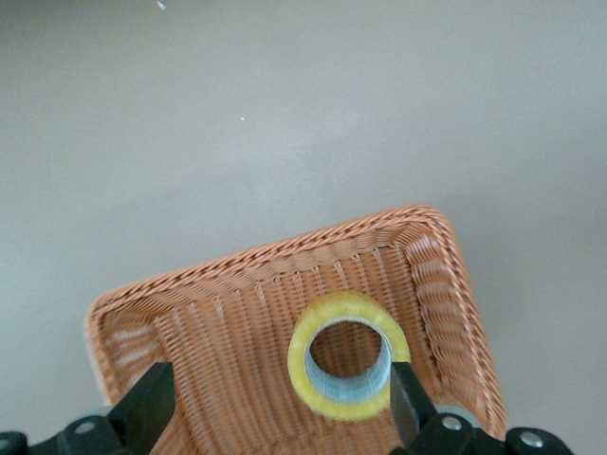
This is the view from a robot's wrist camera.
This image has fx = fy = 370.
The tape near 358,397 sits 21 centimetres from the gripper's fingertips.
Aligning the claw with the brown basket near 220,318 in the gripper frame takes 8 centimetres to the left and 5 centimetres down.
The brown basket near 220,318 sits 24 centimetres from the gripper's fingertips.
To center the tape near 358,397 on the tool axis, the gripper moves 6 centimetres to the right and 11 centimetres down.
